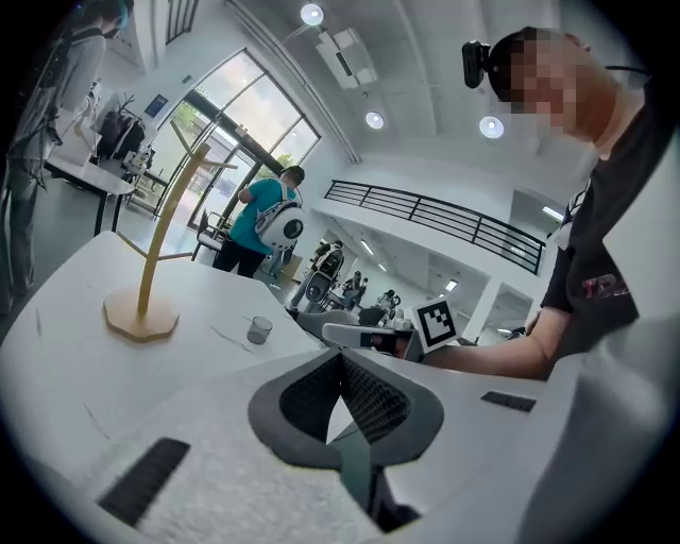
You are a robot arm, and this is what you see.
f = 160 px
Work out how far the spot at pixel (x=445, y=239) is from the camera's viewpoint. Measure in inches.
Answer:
The depth is 123.1 inches.
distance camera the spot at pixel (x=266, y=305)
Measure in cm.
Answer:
59.1 centimetres or so.
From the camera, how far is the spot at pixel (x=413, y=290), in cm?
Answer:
Somewhere near 538.3 centimetres.
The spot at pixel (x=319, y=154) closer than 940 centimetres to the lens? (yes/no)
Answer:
Yes
